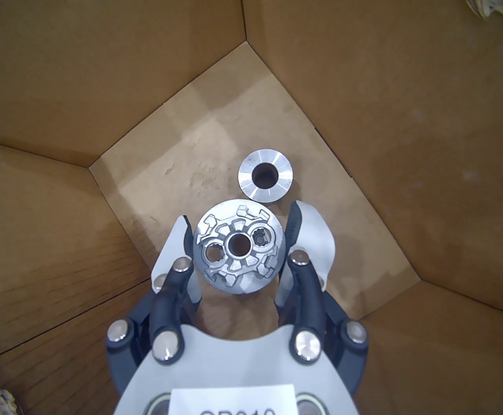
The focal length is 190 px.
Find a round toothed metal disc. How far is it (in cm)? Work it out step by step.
Pixel: (238, 246)
Edge pixels: (239, 199), (239, 293)
Size in the image = 293 − 199 = 94 px
Physical size ≈ 5.4 cm
Distance = focal length × physical size / size in the image = 190 × 5.4 / 94 = 10.9 cm
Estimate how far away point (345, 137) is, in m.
0.143
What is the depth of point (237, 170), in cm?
18.2
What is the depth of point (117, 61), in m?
0.131
